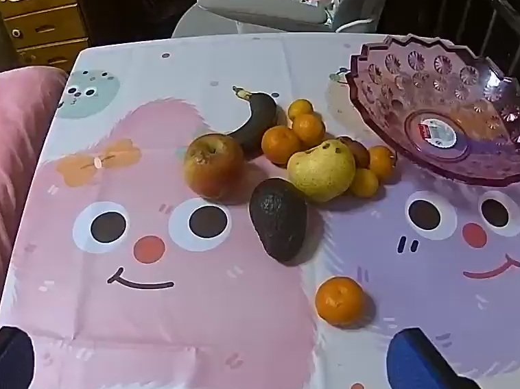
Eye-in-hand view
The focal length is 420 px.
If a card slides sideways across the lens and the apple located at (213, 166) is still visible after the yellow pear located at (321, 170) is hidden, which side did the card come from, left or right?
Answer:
right
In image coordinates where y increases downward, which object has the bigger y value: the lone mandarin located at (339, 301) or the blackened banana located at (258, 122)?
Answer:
the lone mandarin
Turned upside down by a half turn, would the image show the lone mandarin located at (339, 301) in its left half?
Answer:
yes
